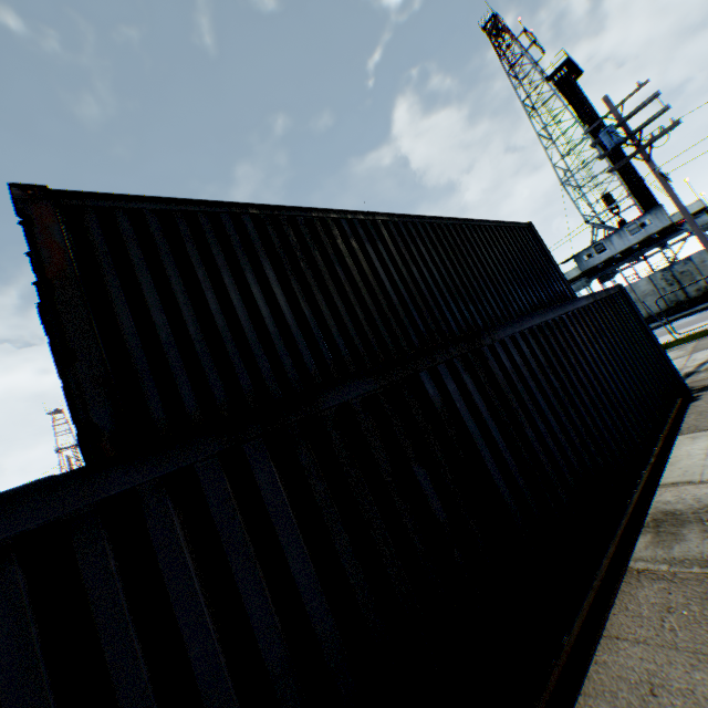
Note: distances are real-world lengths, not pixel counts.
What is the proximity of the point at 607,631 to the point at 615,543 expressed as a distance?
1.03 m

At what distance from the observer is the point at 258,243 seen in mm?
4785

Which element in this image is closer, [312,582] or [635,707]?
[312,582]

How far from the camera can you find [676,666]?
268 centimetres

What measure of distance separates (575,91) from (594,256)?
55.3 feet

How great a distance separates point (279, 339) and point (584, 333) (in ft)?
17.3

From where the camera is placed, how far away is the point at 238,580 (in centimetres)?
190

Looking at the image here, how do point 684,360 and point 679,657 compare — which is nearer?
point 679,657

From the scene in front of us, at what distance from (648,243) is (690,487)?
36247 millimetres

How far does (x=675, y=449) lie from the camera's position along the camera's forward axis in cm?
598

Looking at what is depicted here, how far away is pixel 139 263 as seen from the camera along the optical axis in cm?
378

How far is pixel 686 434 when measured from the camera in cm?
635

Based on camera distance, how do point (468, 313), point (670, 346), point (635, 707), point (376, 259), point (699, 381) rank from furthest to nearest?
point (670, 346) → point (699, 381) → point (468, 313) → point (376, 259) → point (635, 707)

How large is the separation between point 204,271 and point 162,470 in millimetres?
2869

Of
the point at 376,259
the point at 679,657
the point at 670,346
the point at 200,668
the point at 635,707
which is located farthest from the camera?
the point at 670,346

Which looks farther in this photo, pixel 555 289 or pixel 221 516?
pixel 555 289

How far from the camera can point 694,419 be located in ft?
22.3

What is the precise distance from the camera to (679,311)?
25.6 meters

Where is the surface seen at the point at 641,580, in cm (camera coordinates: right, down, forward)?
(294, 231, 362)

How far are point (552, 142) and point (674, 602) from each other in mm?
43688

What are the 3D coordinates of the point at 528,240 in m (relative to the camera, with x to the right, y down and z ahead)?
(5.21, -3.39, 10.58)

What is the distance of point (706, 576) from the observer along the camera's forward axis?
10.9ft

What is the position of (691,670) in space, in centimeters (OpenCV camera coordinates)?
(248, 233, 260)
